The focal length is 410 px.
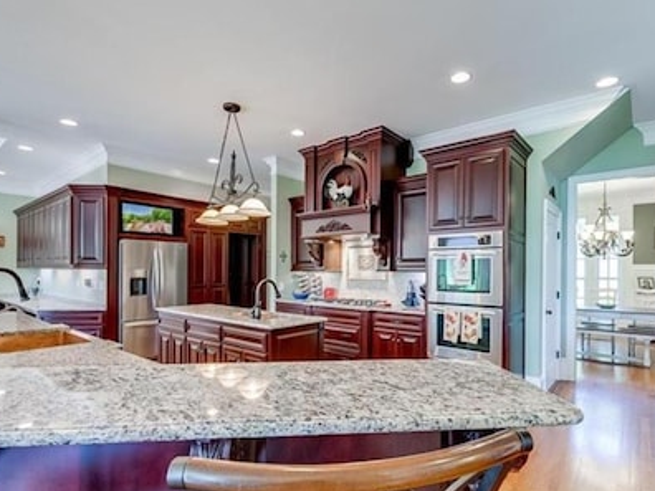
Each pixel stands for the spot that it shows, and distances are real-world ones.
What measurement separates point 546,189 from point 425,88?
1615 millimetres

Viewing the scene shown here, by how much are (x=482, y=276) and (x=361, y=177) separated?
1.87 metres

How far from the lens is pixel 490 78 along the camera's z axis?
3.36 metres

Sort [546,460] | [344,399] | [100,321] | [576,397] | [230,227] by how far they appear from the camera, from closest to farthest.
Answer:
[344,399], [546,460], [576,397], [100,321], [230,227]

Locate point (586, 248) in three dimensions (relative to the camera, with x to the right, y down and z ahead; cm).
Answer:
(427, 7, 658)

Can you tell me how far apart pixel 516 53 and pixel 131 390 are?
3.21 m

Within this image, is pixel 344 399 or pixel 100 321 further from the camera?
pixel 100 321

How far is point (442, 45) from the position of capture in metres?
2.90

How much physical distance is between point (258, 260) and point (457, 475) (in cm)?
735

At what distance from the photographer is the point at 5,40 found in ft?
9.89

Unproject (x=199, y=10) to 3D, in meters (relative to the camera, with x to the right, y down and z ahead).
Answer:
(-0.76, -1.41, 2.61)

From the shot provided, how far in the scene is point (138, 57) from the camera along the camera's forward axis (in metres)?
3.18

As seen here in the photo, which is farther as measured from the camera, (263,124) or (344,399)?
(263,124)

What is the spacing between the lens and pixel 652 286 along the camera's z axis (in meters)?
7.31

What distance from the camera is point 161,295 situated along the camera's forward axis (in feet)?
19.0

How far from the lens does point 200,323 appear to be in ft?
13.6

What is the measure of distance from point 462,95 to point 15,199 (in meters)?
8.16

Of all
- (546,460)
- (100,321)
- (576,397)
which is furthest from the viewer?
(100,321)

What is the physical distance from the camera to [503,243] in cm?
357

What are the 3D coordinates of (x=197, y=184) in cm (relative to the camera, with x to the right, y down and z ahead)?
(-206, -96, 677)

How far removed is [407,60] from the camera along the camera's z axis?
3.12m

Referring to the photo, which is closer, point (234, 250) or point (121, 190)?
point (121, 190)

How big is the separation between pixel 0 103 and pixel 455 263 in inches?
182
